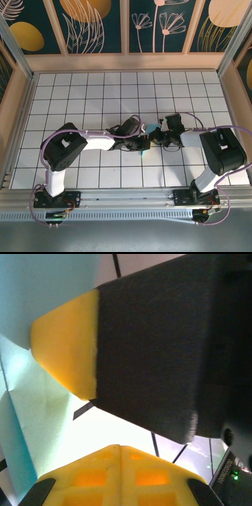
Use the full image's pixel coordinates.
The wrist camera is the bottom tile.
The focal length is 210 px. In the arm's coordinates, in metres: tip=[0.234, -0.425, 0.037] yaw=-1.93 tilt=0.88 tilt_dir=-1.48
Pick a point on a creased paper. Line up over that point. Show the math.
Creased paper: at (26, 304)
Where the gripper would land: (80, 440)
Gap right in the image ≈ -0.028 m
Gap up in the image ≈ 0.065 m
Image right, in the arm's axes = (cos(yaw), sin(yaw)) = (cos(-1.93), sin(-1.93)) = (-0.352, -0.936)
Image up, in the arm's axes = (-sin(yaw), cos(yaw)) = (0.936, -0.352)
Move = gap right × image right + gap up × image up = -0.028 × (-0.352, -0.936) + 0.065 × (0.936, -0.352) = (0.071, 0.003) m
New position = tip + move = (0.234, -0.425) + (0.071, 0.003) = (0.305, -0.422) m
Length of the move = √(0.071² + 0.003²) = 0.071 m
Lined up already (within 0.02 m)? 0.071 ≥ 0.02, so no
